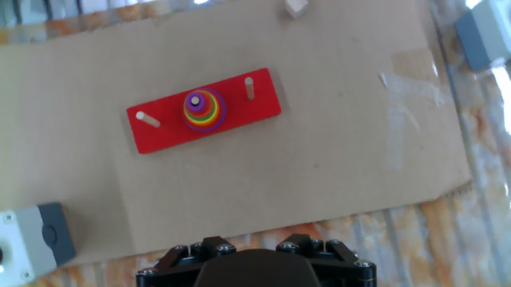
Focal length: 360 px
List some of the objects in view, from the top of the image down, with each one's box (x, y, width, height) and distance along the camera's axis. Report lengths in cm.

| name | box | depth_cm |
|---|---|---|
| cardboard sheet | [0, 0, 469, 264] | 44.2 |
| grey and white box | [455, 0, 56, 71] | 42.1 |
| red tower of hanoi toy | [127, 69, 154, 85] | 43.5 |
| grey and white box | [0, 202, 76, 85] | 36.9 |

